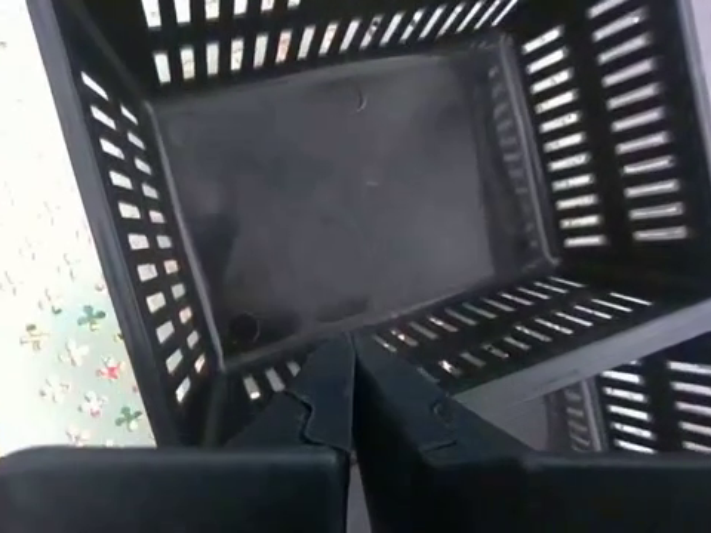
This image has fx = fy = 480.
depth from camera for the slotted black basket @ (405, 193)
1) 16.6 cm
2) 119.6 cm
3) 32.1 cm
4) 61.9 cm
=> 1) 16.6 cm
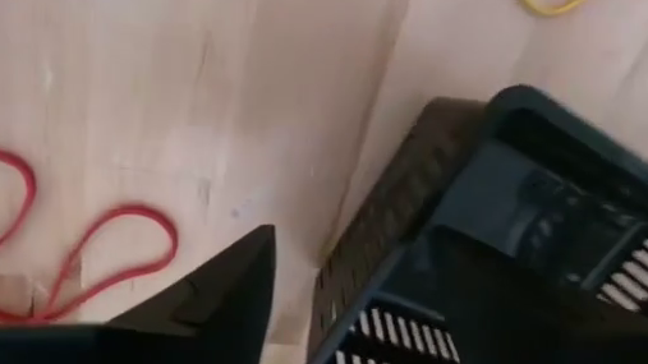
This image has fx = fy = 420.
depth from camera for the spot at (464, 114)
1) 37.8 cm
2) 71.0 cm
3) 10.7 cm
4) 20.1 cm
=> 3) 10.7 cm
